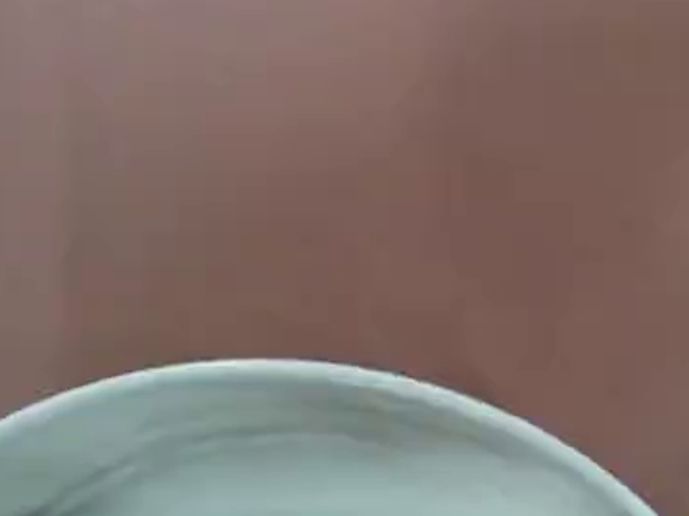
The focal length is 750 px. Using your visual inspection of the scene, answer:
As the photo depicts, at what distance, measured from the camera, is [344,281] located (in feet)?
0.51

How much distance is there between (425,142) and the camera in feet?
0.50

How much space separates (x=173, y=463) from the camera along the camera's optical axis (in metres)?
0.15

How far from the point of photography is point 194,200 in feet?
0.52

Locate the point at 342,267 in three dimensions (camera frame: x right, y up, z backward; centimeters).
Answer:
(0.0, -0.2, -15.5)

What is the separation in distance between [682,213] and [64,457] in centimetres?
13.2

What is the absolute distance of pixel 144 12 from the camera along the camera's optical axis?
155 mm

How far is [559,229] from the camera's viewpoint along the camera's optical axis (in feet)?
0.50

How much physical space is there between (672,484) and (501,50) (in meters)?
0.10

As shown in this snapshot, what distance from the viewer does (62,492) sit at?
14.8cm

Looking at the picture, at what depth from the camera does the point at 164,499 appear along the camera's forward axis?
0.15 metres

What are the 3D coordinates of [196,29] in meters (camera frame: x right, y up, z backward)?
(-0.029, 0.045, -0.155)

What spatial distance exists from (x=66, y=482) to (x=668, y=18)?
0.494ft

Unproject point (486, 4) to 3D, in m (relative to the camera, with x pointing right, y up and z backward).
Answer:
(0.029, 0.051, -0.150)

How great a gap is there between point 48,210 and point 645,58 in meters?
0.13

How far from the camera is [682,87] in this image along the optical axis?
14.8cm

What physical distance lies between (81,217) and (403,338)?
0.07 metres

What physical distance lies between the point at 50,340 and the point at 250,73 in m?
0.07
